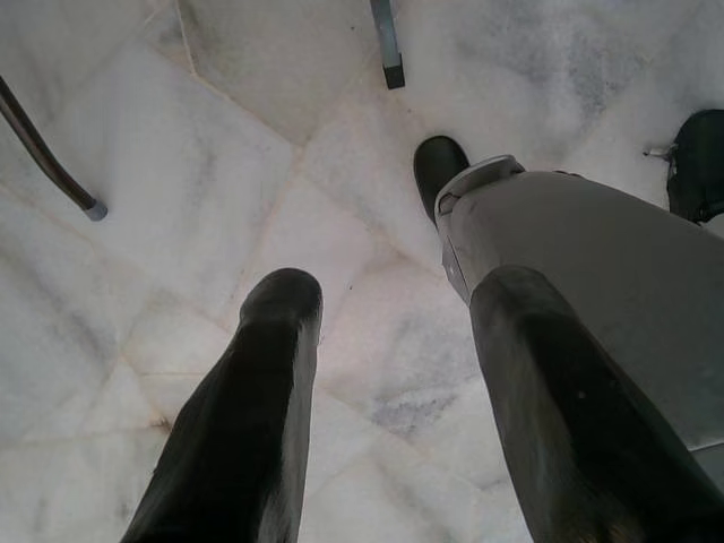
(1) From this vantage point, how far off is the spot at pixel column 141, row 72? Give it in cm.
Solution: 56.1 cm
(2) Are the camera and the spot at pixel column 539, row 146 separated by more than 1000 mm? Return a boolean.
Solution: false
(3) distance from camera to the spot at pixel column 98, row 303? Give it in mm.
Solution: 671 mm
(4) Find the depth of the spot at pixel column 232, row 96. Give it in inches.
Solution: 22.2 in
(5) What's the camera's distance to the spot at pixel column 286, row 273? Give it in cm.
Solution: 9.9 cm
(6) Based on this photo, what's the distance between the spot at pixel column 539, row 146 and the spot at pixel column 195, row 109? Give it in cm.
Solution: 43.4 cm
